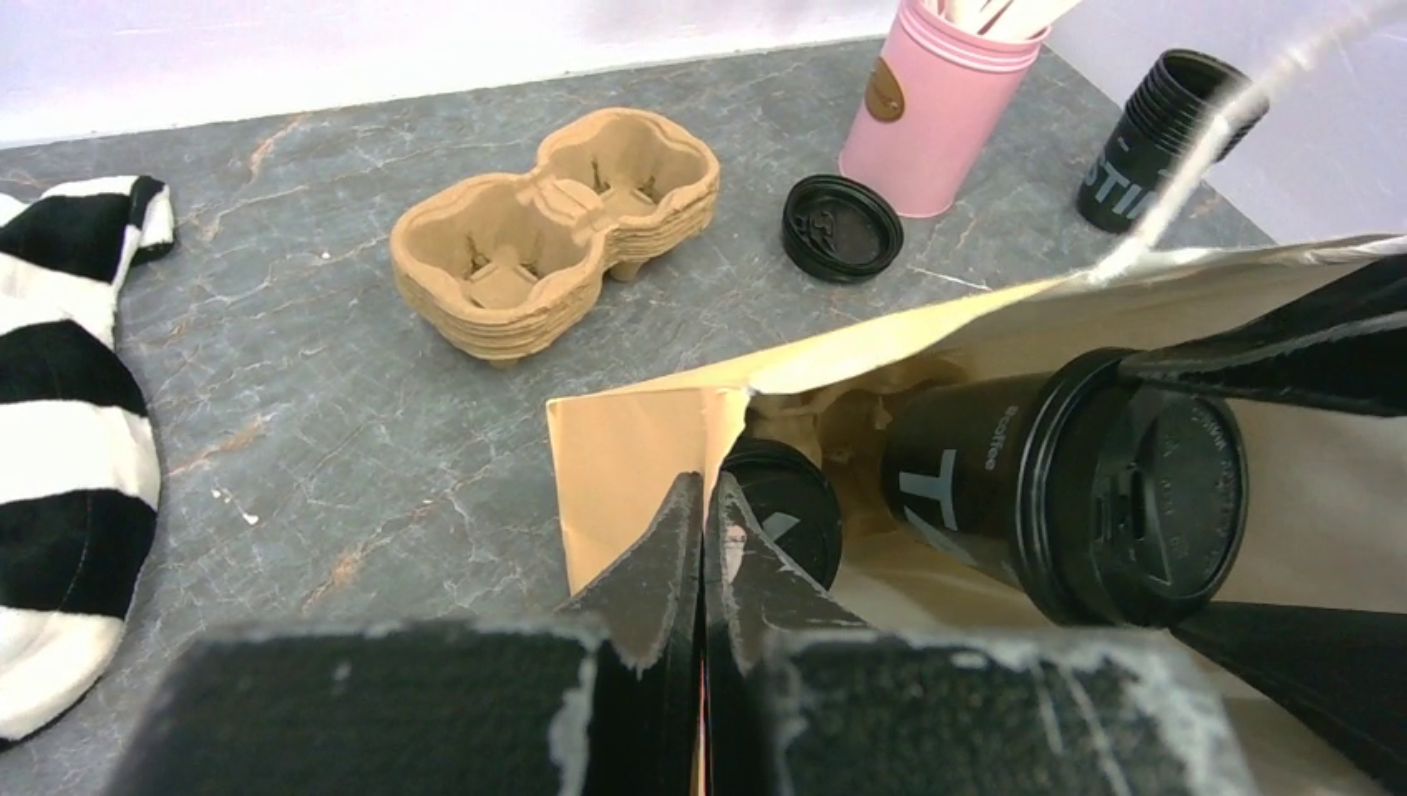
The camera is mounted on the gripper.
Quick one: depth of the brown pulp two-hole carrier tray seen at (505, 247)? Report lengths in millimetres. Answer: 450 millimetres.
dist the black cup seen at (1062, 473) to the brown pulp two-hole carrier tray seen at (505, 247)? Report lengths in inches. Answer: 14.2 inches.
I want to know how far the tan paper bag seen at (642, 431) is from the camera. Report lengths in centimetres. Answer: 17.0 centimetres.
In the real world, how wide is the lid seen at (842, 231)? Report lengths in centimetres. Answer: 9.1 centimetres.
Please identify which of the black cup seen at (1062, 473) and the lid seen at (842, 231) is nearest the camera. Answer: The black cup.
